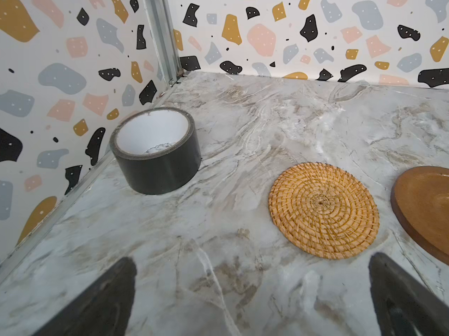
Along the approach axis only, how far from the fingertips to the rattan coaster at x=324, y=213 in centimeters? Just the number.
Answer:
11.5
Looking at the gripper, is the rattan coaster at x=324, y=213 off to its left or its right?
Answer:
right
